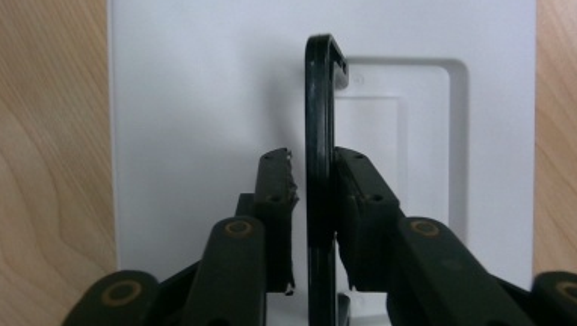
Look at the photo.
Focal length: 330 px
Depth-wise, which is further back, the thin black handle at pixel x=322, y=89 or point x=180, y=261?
point x=180, y=261
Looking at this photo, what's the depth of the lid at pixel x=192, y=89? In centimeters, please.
about 14.6 cm
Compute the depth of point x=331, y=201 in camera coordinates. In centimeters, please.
about 9.0 cm
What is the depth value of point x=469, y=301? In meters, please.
about 0.053 m
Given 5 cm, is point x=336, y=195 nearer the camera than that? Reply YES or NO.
NO
